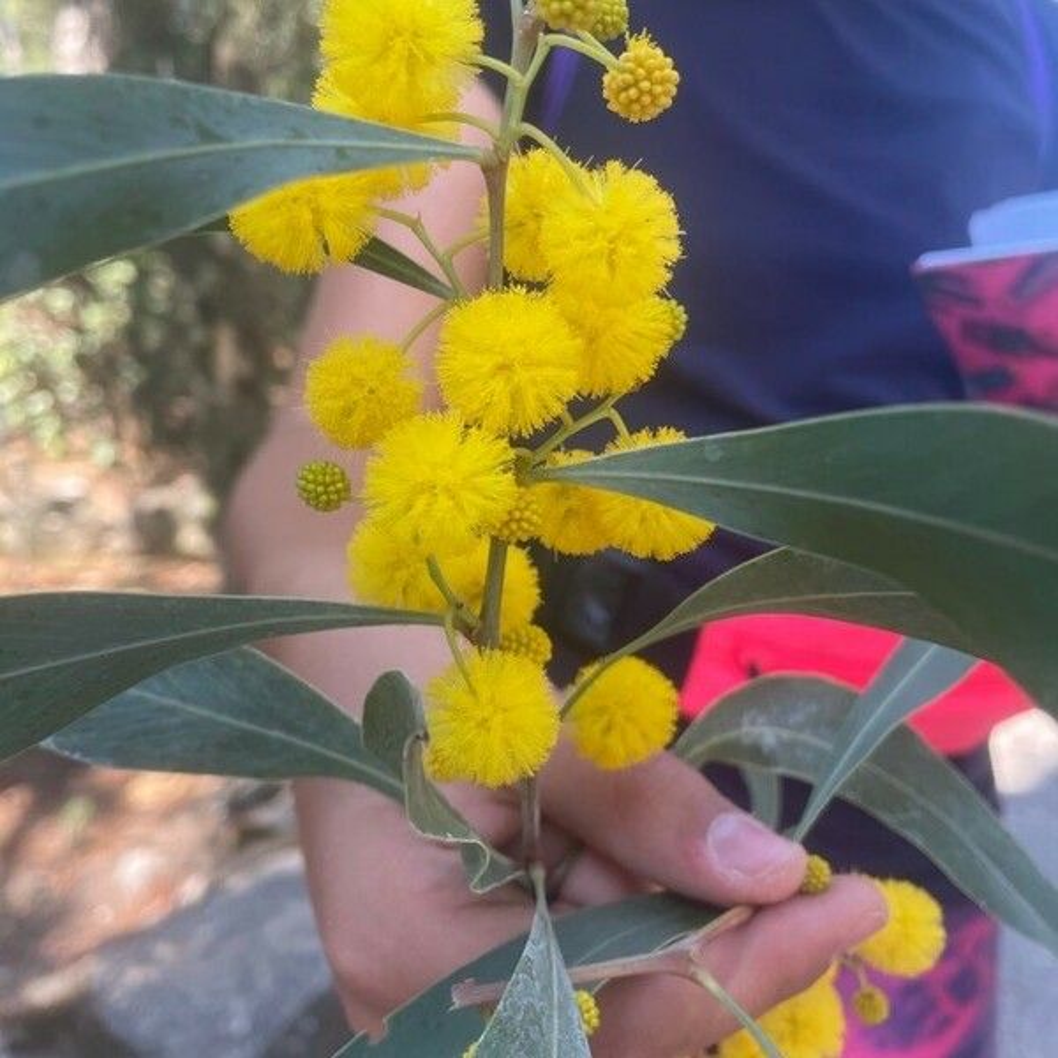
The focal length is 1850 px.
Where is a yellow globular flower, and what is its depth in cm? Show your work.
Pixel: (439, 478)
Edges: (365, 469), (517, 487)
Size in the image = √((517 − 365)² + (487 − 469)²) = 153 px
Real size ≈ 2.1 cm
Depth = focal length × real size ÷ size in the image = 1850 × 2.1 ÷ 153 = 25.4 cm
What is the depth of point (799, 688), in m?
0.37
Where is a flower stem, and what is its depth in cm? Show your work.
Pixel: (427, 245)
Edges: (387, 208), (466, 295)
Size in the image = √((466 − 387)² + (295 − 208)²) = 118 px
Real size ≈ 1.7 cm
Depth = focal length × real size ÷ size in the image = 1850 × 1.7 ÷ 118 = 26.7 cm
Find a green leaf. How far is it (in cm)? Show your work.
Pixel: (801, 595)
Edges: (618, 651), (963, 637)
Size in the image = √((963 − 618)² + (651 − 637)²) = 345 px
Real size ≈ 5.3 cm
Depth = focal length × real size ÷ size in the image = 1850 × 5.3 ÷ 345 = 28.4 cm
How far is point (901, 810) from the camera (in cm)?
35.1
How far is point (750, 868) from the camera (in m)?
0.34
